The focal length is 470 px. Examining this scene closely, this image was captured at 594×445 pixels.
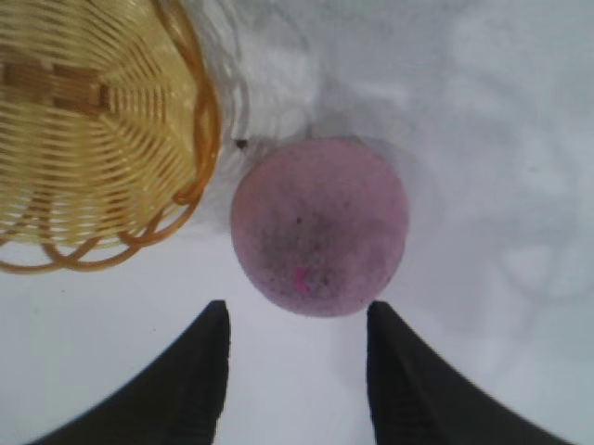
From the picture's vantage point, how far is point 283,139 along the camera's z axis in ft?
0.589

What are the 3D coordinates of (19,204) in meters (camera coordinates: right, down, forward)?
(-0.106, -0.003, 0.182)

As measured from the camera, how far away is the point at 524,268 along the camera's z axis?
0.186 metres

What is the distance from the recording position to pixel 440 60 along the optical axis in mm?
163

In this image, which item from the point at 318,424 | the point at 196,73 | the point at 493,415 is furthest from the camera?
the point at 318,424

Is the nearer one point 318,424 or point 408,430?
point 408,430

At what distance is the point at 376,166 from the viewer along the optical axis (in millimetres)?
163

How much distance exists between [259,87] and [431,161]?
0.225ft

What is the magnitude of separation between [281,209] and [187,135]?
42 millimetres

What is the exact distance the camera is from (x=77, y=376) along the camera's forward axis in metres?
0.241

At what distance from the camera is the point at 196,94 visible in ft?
0.482

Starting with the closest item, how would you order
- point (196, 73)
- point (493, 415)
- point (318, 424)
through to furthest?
point (493, 415), point (196, 73), point (318, 424)

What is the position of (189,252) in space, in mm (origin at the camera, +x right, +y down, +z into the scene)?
(-47, 17, 204)

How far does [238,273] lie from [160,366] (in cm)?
11.7

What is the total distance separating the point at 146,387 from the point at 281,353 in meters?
0.142

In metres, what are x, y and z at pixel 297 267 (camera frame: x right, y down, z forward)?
(-0.001, 0.017, 0.143)

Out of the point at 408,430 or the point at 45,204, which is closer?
the point at 408,430

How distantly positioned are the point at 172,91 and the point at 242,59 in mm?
30

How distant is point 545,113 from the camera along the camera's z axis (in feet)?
0.540

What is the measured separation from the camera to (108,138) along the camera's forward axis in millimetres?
176

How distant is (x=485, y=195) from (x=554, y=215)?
2.6cm

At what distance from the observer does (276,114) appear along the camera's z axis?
0.580 feet
